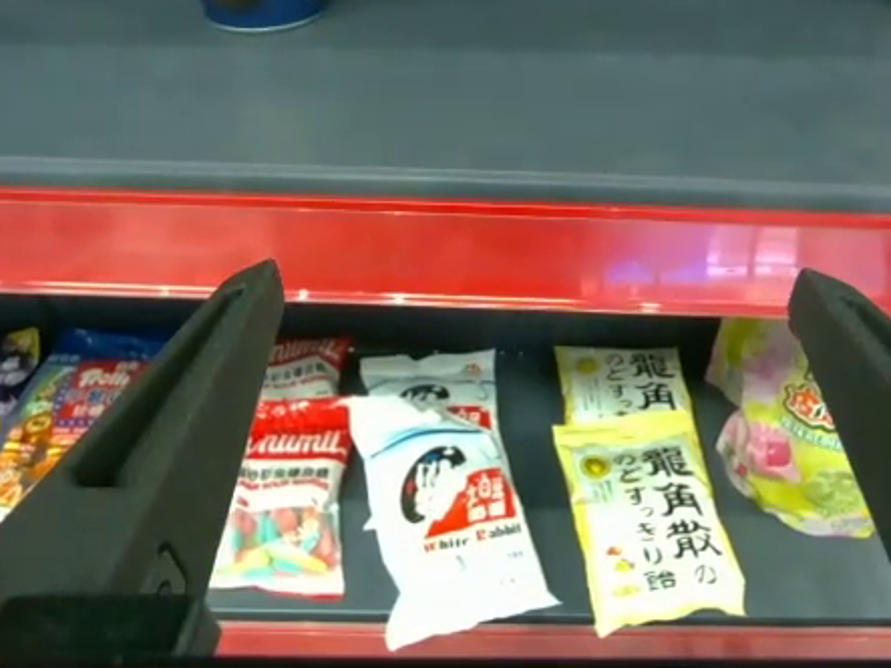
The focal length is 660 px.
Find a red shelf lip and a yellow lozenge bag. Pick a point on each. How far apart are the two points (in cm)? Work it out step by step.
Red shelf lip: pixel (7, 238), depth ~ 21.7 cm
Yellow lozenge bag: pixel (664, 574), depth ~ 46.7 cm
Gap in the image plane ~ 34.9 cm
Depth gap = 46.7 - 21.7 = 25.0 cm
Total distance = sqrt(gap in the image plane**2 + depth gap**2) = sqrt(34.9**2 + 25.0**2) = 42.9 cm
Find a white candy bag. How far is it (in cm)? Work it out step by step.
Position in the image: (449, 524)
Edges: (410, 404), (472, 626)
Size in pixels = sqrt((472 - 410)**2 + (626 - 404)**2) = 230 px
True size ~ 16.3 cm
Depth = focal length * true size / size in pixels = 660 * 16.3 / 230 = 46.8 cm
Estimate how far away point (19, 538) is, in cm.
7.1
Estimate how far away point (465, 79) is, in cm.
26.3
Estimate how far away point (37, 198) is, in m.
0.213
